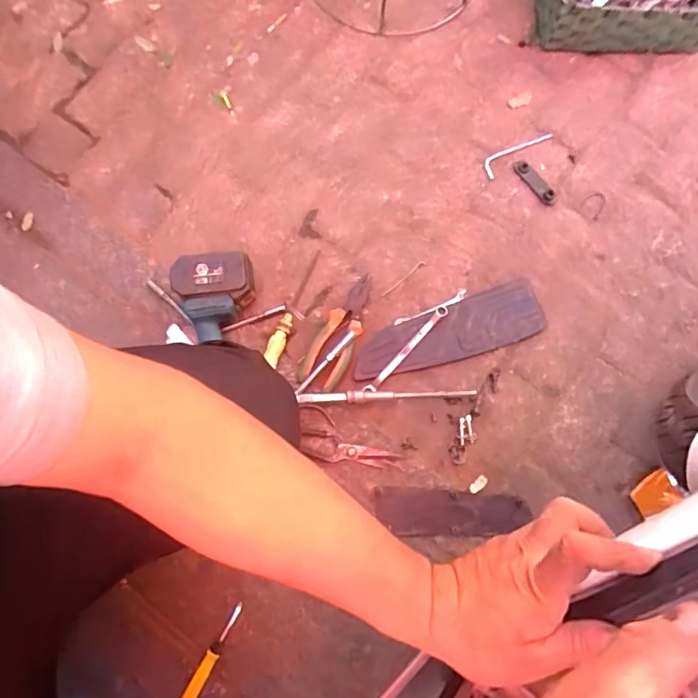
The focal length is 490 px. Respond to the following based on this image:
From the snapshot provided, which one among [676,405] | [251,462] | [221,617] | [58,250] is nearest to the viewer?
[251,462]

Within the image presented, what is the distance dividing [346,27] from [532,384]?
0.745 meters

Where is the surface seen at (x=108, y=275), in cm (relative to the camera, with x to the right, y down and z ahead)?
(-41.3, -12.7, 83.6)

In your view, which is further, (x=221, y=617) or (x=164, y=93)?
(x=164, y=93)

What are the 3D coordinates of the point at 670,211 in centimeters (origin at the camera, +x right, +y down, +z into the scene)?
(56.3, -24.1, 87.2)

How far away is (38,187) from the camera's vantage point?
2.866 ft

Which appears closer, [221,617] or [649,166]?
[221,617]

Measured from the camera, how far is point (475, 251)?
86.0 cm

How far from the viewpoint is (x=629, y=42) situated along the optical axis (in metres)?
0.893

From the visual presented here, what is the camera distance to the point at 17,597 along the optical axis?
369 millimetres

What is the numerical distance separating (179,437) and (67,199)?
758 mm

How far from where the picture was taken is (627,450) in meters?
0.788

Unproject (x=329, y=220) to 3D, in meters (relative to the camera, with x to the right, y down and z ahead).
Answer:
(-0.034, -0.226, 0.861)

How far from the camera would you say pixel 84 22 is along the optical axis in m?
0.934

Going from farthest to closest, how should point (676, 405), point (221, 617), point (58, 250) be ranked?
point (58, 250) > point (221, 617) > point (676, 405)

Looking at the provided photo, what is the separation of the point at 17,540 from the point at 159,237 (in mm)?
604

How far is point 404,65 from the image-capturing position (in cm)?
90.3

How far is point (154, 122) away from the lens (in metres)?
0.892

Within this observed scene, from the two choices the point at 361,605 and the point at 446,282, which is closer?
the point at 361,605

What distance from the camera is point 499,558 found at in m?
0.369

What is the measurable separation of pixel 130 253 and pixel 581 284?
77.9 cm

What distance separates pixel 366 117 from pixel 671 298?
2.023ft

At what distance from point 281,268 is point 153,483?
580 millimetres
